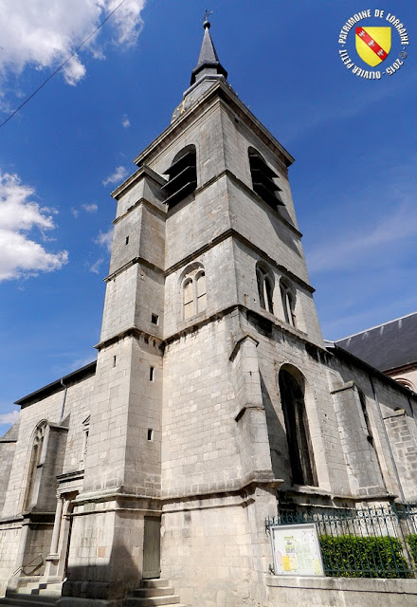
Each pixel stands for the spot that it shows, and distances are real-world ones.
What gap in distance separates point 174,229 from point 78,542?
10850 mm

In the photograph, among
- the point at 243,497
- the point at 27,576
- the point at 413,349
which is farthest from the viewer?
the point at 413,349

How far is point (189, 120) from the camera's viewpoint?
59.8 ft

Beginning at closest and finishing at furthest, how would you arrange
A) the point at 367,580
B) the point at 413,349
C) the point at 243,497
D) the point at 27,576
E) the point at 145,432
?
1. the point at 367,580
2. the point at 243,497
3. the point at 145,432
4. the point at 27,576
5. the point at 413,349

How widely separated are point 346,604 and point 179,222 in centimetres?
1276

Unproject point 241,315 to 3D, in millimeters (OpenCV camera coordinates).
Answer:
(938, 340, 11188)

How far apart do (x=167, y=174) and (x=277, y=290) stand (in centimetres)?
841

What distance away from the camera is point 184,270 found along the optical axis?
1408cm

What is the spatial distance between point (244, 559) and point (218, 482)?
5.52 feet

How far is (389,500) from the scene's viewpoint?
36.2 feet

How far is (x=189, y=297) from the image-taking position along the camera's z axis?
13617mm

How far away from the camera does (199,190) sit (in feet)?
49.8

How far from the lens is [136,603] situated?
8.52 meters

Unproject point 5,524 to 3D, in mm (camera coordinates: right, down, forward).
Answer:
(-8905, 9693, 17078)

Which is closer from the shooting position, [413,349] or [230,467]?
[230,467]

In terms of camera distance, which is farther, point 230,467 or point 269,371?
point 269,371

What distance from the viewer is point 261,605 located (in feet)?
24.4

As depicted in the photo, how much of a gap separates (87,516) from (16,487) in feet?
33.8

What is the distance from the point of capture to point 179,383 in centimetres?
1184

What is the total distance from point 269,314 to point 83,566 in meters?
8.54

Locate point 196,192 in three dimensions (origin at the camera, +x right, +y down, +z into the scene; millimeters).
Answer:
(-463, -4349, 15227)

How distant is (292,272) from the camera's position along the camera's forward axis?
51.2 ft

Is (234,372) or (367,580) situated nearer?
(367,580)
